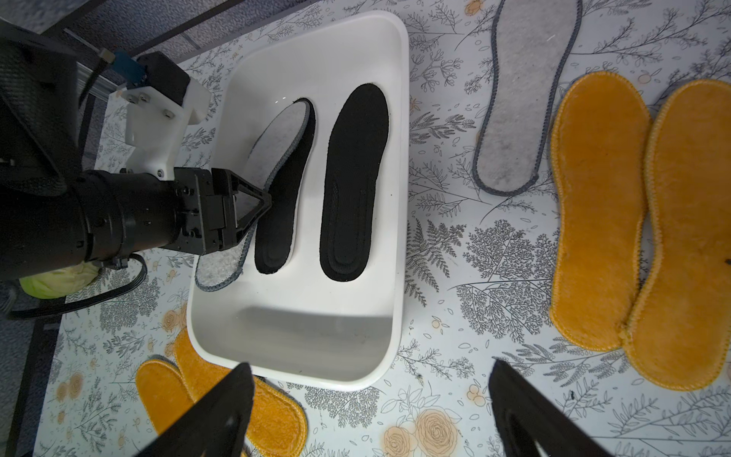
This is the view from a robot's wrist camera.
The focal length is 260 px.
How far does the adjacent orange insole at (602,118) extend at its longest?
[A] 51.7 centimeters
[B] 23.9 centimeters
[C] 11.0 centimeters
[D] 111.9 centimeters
[B]
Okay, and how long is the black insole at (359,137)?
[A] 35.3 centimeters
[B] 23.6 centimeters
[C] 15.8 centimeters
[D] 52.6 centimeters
[B]
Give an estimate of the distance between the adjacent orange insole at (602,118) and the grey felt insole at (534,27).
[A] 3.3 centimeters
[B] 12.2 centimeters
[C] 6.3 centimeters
[B]
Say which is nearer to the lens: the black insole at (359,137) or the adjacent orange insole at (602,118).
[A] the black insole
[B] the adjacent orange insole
[B]
